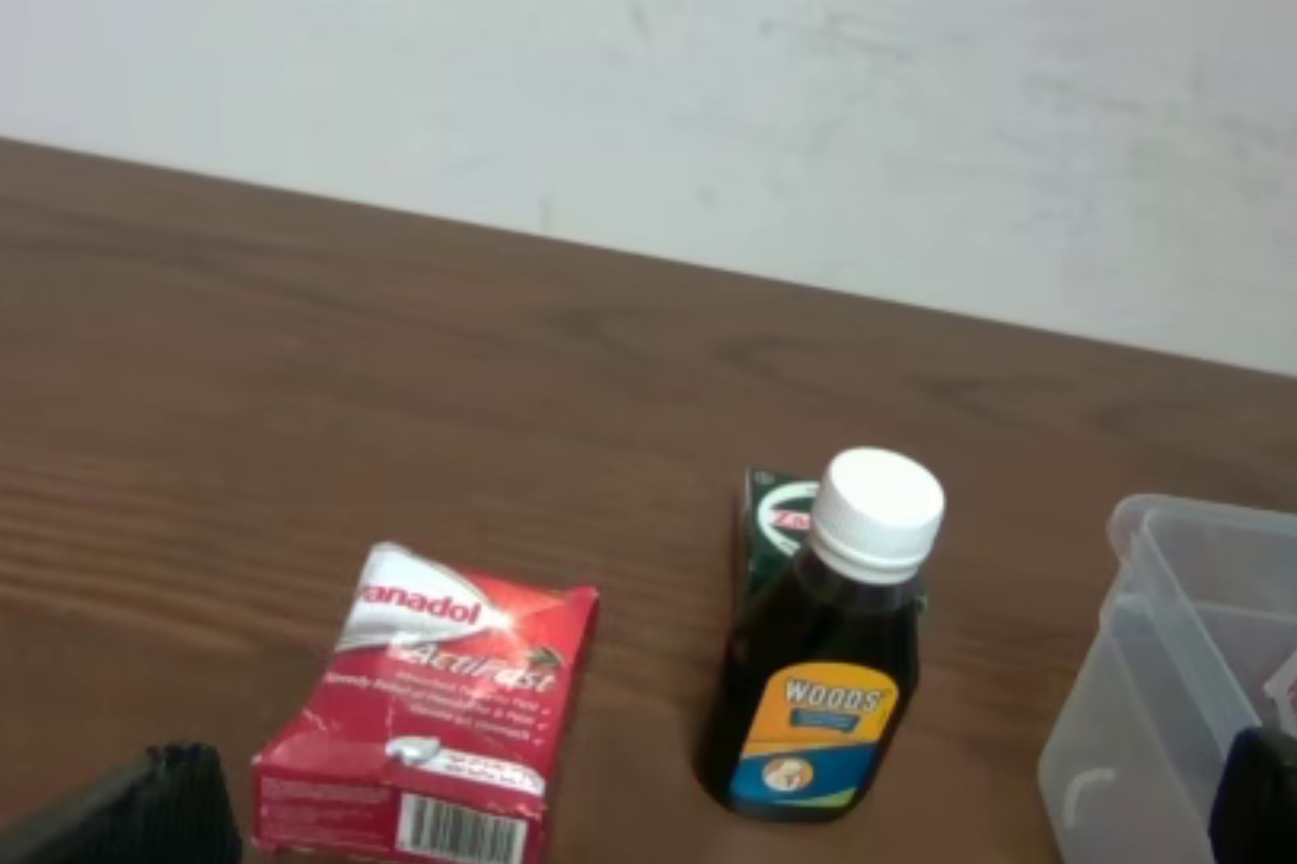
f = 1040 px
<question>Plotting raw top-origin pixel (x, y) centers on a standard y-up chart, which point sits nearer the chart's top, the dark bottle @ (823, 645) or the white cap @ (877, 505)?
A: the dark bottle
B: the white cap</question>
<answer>A: the dark bottle</answer>
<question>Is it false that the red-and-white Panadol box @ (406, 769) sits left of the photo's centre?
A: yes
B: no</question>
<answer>B: no</answer>
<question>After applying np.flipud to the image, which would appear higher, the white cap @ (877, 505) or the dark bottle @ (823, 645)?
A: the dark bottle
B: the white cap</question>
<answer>A: the dark bottle</answer>
